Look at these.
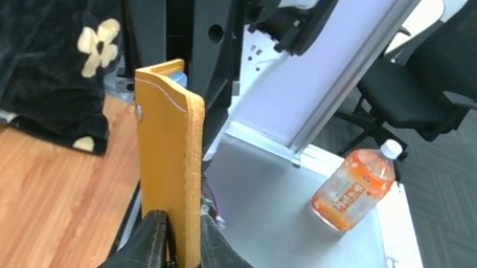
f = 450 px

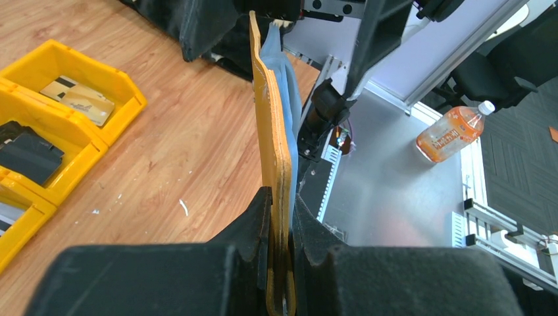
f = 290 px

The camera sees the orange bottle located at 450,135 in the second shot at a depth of 72 cm.
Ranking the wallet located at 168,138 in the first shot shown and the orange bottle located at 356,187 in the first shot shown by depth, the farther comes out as the orange bottle.
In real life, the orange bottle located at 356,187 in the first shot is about 20 cm long.
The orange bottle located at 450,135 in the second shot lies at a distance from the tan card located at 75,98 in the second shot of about 84 cm.
